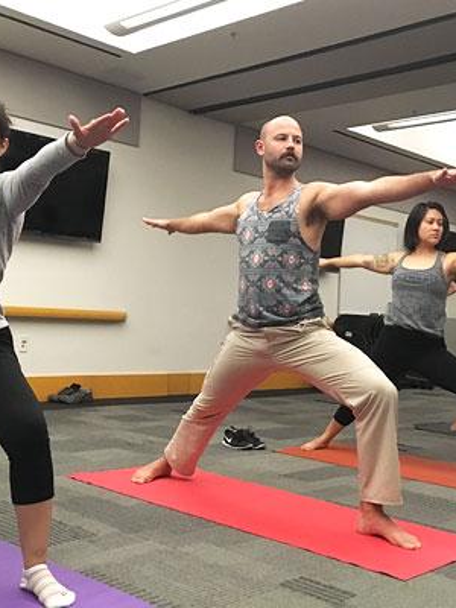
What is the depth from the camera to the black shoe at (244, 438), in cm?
449.6
